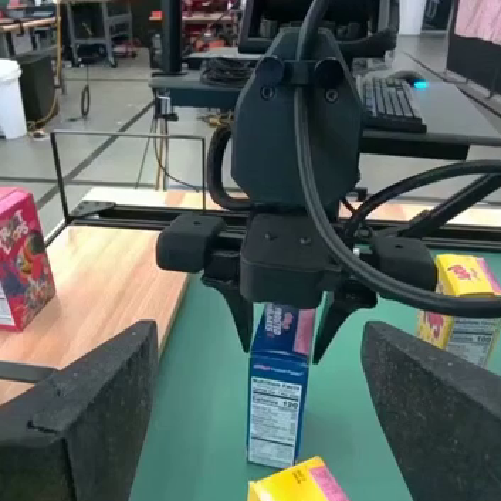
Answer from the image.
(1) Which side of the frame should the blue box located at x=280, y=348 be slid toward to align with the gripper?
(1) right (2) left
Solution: 2
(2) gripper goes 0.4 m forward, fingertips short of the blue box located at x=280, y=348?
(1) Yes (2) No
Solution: 2
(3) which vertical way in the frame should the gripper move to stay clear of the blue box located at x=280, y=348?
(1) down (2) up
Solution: 2
